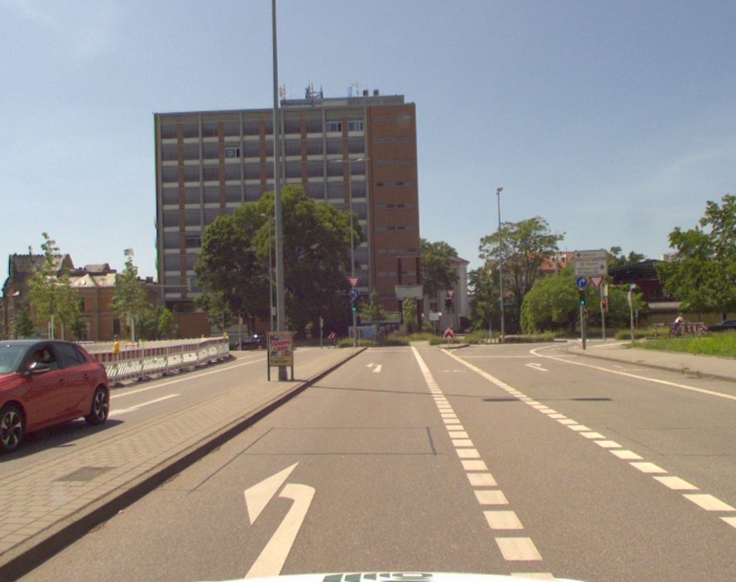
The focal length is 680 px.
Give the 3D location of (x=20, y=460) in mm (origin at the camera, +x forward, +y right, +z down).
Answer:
(8069, -4180, 2013)

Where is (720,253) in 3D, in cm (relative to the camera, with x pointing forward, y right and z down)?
(7754, 4002, -408)

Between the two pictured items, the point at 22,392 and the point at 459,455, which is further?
the point at 22,392

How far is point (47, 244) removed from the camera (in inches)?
1138

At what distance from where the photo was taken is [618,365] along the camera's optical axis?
975 inches

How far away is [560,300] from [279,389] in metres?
60.9

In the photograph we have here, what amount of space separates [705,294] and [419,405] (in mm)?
67724

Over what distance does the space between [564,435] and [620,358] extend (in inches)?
767

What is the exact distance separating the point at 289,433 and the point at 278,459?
1.93 meters

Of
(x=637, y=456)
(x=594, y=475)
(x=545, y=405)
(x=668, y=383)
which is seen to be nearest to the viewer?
(x=594, y=475)

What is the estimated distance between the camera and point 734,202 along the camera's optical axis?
77.0 metres

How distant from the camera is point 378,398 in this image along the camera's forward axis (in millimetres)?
14401

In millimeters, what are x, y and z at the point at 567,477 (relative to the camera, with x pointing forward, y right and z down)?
(6699, 1976, 1835)

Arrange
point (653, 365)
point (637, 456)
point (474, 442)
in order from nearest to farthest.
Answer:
point (637, 456) < point (474, 442) < point (653, 365)

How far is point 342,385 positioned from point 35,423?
916 centimetres

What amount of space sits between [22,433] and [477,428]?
20.7 feet

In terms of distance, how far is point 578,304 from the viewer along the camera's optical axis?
7035 cm

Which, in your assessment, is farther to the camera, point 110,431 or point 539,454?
point 110,431

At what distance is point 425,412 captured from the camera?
12.1 m

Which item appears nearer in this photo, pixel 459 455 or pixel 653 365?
pixel 459 455

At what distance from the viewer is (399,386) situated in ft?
57.0

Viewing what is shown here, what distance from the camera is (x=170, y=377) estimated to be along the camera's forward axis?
79.4 ft

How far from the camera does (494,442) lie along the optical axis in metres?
8.75
